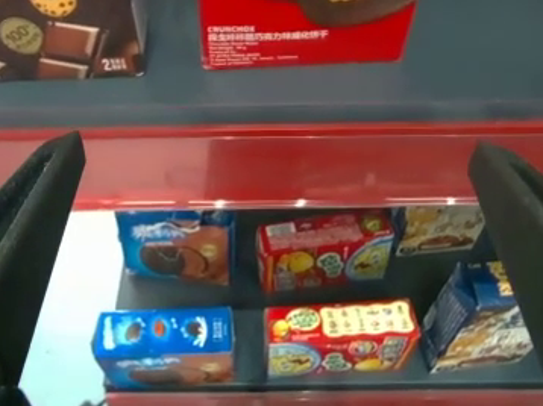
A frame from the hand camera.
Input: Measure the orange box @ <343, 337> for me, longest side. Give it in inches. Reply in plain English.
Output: Judging from the image, the orange box @ <343, 337> is about 5.6 inches long.
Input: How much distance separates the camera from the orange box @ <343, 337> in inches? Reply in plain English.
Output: The depth at the orange box @ <343, 337> is 18.3 inches.
